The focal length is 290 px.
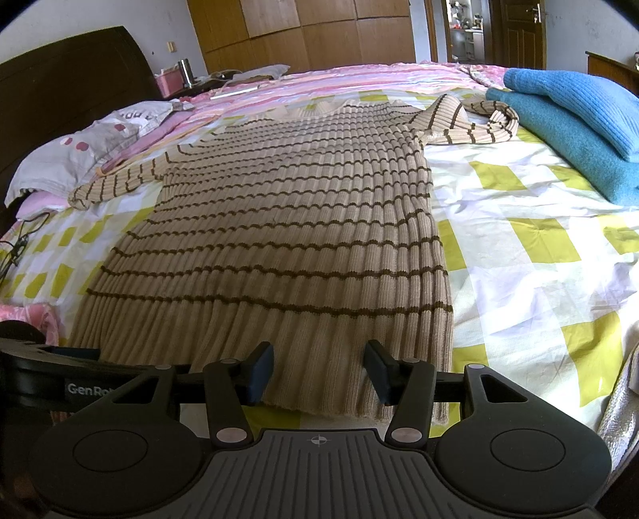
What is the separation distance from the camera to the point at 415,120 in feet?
1.155

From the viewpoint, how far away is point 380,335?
16.8cm

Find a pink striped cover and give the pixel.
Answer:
[319,81]

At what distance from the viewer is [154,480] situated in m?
0.038

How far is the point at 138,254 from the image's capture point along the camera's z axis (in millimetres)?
268

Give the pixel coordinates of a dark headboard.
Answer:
[67,76]

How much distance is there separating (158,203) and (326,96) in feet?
1.580

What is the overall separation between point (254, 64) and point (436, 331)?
2.547 m

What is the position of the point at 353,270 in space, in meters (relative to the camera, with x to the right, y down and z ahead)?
(0.023, -0.003, 0.201)

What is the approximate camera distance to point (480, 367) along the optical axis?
0.082 metres

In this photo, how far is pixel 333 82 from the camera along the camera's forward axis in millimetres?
811

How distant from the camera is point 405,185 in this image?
10.11 inches

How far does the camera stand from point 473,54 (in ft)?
12.212

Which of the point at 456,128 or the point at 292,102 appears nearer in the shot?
the point at 456,128

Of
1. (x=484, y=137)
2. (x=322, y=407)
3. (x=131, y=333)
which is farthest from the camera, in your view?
(x=484, y=137)

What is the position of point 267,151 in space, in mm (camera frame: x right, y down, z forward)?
(-73, -174, 390)

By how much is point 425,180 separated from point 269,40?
7.750 ft

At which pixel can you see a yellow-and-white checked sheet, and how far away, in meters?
(531, 239), 0.198 meters

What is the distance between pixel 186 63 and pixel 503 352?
74.46 inches

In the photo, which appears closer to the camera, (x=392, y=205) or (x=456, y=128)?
(x=392, y=205)
